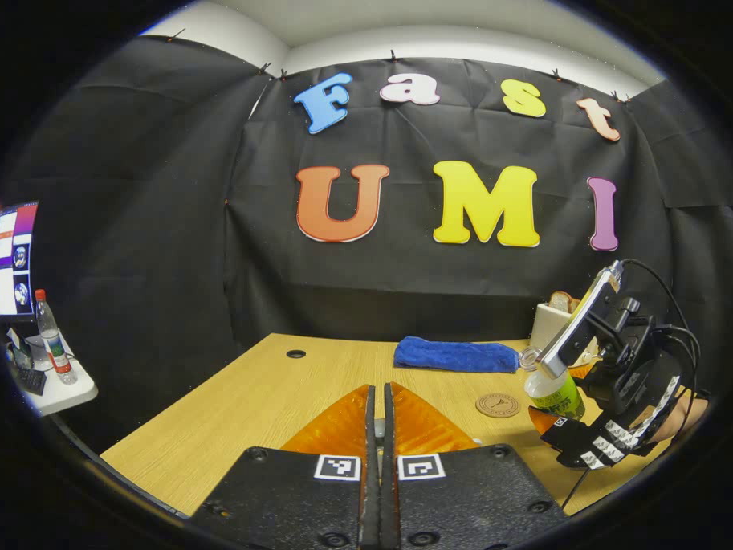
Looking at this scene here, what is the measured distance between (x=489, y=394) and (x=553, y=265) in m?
0.509

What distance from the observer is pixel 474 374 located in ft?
1.718

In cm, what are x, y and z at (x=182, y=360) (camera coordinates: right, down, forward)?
(-59.0, 30.3, 62.0)

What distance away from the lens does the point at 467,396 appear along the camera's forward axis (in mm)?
432

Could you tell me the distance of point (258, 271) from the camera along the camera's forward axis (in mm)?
809

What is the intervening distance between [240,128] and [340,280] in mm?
807

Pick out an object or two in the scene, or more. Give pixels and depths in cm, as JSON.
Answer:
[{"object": "counter", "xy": [249, 404], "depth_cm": 37.3}, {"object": "blue cloth", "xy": [455, 355], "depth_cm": 58.3}, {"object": "coaster", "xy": [498, 405], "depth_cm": 37.6}]

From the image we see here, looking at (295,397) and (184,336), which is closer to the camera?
(295,397)

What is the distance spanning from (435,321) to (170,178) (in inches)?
38.01

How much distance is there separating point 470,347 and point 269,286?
2.136ft

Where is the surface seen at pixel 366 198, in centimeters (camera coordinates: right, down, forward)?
(-0.1, -27.2, 77.3)

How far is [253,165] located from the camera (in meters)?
0.796

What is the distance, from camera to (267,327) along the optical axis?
81.3 cm

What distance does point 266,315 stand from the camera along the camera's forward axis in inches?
31.92

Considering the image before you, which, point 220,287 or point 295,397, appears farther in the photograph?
point 220,287

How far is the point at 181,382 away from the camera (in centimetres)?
59.7

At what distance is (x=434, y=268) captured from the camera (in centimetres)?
72.2

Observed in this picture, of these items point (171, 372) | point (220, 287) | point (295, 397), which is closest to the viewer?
point (295, 397)
